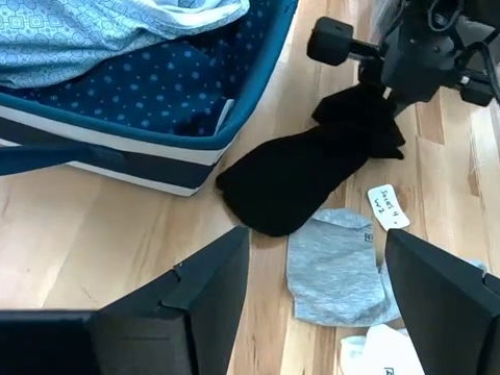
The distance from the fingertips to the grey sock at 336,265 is 19.1 centimetres.
